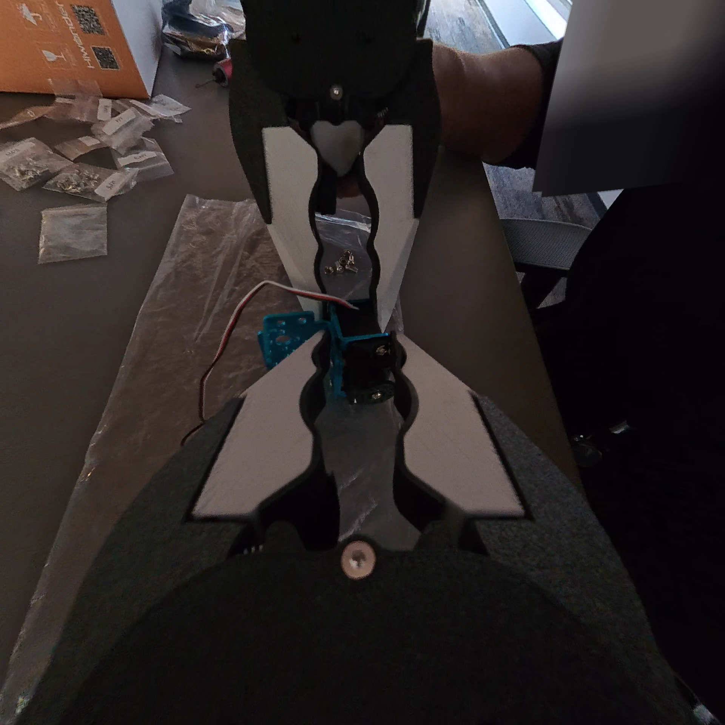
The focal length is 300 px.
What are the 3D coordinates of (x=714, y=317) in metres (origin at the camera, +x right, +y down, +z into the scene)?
(0.205, -0.026, 0.177)

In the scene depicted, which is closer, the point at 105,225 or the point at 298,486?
the point at 298,486

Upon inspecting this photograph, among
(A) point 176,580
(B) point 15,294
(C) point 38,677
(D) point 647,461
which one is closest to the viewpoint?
(A) point 176,580

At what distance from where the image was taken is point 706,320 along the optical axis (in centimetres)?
18.1

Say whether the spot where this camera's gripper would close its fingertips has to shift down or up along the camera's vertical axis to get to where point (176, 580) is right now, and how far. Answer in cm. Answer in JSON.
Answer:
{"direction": "down", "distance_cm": 5.2}

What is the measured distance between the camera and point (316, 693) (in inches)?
1.52

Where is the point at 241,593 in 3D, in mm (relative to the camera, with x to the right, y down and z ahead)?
(-19, 36, 47)

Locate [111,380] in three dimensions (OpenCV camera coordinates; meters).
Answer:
(-0.144, 0.011, 0.175)

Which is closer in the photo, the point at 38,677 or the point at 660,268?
the point at 38,677

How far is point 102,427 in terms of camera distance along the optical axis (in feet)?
0.534

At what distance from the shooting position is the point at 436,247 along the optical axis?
0.268 metres

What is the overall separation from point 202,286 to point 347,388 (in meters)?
0.141

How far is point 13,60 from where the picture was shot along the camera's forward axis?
27.2 cm

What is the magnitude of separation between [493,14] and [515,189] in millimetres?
2867

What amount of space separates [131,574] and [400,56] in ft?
0.643

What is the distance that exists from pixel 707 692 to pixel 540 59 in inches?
20.29

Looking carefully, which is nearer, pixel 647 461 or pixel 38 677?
pixel 38 677

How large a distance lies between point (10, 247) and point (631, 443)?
0.464m

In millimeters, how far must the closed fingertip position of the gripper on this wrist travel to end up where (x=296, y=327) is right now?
33

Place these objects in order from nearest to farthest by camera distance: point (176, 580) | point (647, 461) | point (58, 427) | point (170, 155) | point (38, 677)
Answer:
point (176, 580)
point (38, 677)
point (58, 427)
point (647, 461)
point (170, 155)

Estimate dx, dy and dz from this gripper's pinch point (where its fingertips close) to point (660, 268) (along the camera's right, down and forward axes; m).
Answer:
(0.203, -0.049, 0.054)

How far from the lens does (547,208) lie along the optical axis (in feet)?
5.570

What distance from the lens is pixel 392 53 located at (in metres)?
0.132

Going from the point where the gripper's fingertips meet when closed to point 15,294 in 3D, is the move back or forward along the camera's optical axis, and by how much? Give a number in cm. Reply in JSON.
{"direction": "forward", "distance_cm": 4.0}

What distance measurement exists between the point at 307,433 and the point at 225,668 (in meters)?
0.046

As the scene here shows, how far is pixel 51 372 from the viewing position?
17.3cm

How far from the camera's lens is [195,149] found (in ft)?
0.945
